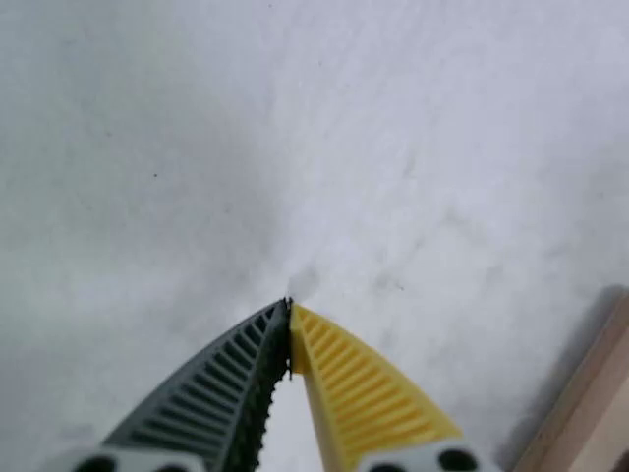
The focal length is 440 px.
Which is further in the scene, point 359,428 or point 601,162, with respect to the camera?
point 601,162

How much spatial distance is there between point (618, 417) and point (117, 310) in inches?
6.76

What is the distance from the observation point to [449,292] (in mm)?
148

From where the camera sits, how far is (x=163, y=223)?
141 mm

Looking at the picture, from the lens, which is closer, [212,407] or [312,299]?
[212,407]

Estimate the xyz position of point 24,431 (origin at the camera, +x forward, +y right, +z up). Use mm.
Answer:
(144, -95, -63)

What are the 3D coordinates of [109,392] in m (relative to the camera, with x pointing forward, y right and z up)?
(0.144, -0.066, -0.050)

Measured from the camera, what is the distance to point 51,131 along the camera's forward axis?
0.451 feet

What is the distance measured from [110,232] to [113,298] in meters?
0.021

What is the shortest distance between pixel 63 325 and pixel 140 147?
0.203 ft

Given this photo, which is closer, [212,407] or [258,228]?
[212,407]

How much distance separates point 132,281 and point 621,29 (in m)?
0.179

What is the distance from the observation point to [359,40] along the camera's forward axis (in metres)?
0.140

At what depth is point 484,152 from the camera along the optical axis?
0.475 feet

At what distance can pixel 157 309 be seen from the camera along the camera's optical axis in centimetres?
14.3

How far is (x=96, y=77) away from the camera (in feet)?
0.449

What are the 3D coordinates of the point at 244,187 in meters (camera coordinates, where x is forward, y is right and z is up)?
(0.142, -0.022, 0.016)

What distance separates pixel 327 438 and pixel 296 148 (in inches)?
3.45

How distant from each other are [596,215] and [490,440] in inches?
3.28

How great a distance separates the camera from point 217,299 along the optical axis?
144 millimetres

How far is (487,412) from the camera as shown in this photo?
0.151 meters
